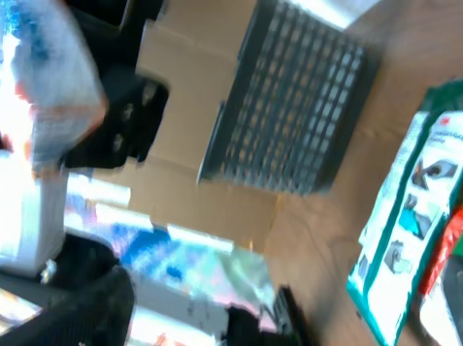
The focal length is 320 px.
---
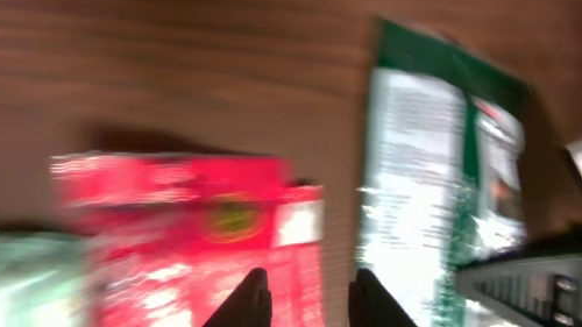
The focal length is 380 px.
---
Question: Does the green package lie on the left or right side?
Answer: Right

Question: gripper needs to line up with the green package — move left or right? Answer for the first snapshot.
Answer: Right

